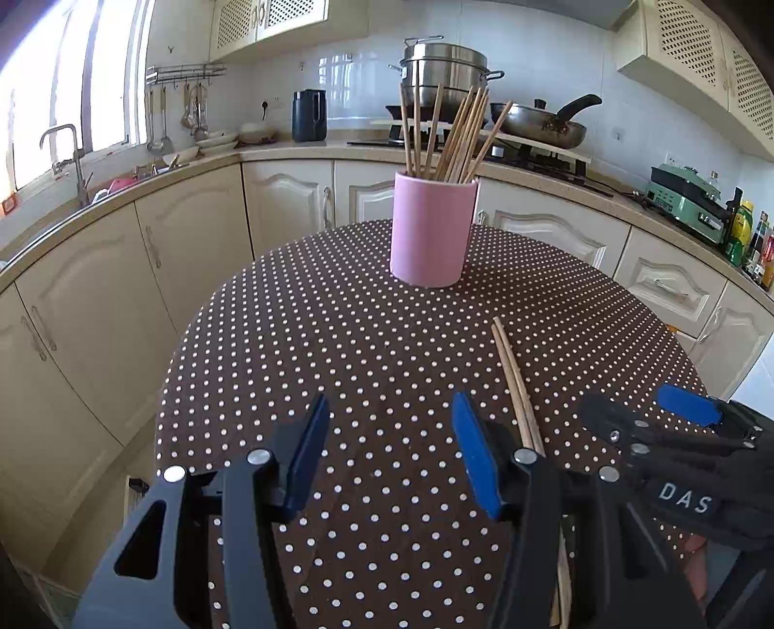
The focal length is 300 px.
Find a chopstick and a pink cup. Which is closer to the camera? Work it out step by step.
Chopstick: pixel (522, 407), depth ≈ 18.6 cm
Pink cup: pixel (431, 213), depth ≈ 25.8 cm
Depths: 18.6 < 25.8
Closer: chopstick
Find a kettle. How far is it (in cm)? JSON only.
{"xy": [310, 112], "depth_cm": 91.9}
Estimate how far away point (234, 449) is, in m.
0.15
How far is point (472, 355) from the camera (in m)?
0.23
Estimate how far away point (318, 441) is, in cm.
9.8
